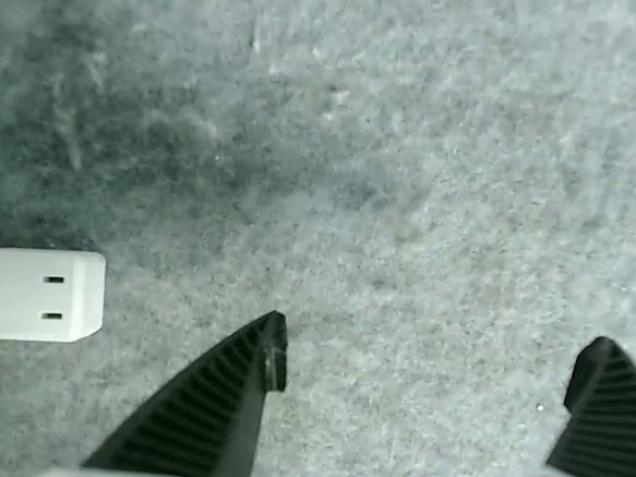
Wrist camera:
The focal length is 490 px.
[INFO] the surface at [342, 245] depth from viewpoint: 0.18 m
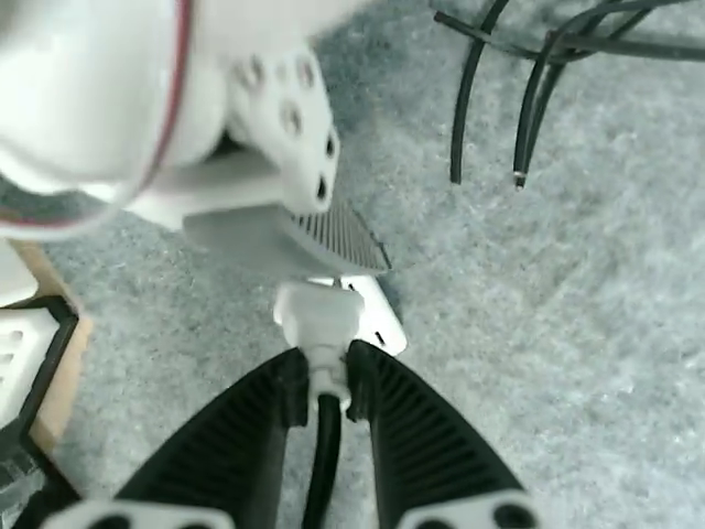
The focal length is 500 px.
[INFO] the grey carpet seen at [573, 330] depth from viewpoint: 0.22 m
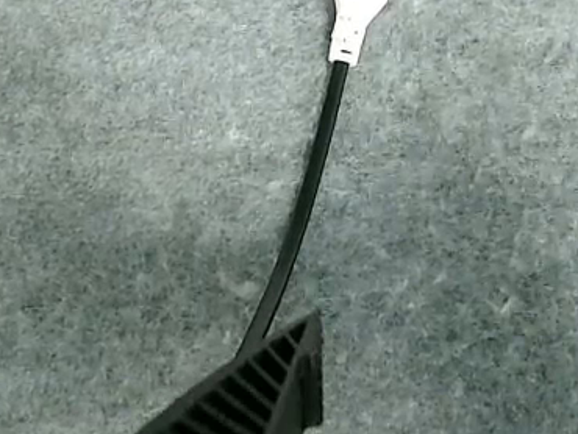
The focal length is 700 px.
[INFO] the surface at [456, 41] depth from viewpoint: 0.23 m
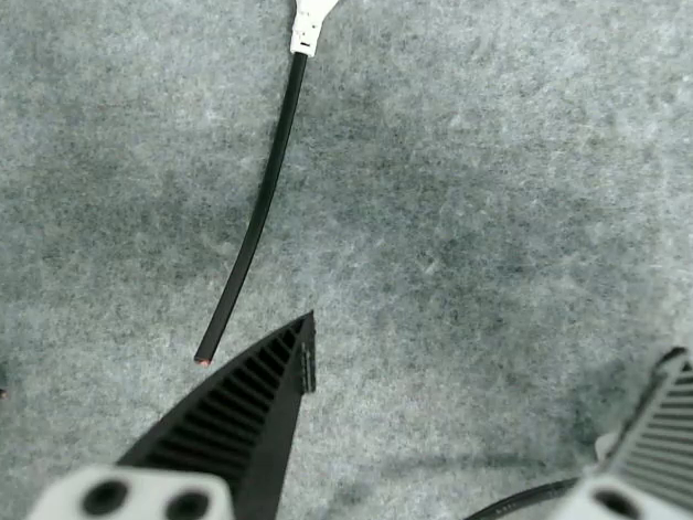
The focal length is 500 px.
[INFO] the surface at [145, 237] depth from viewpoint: 0.20 m
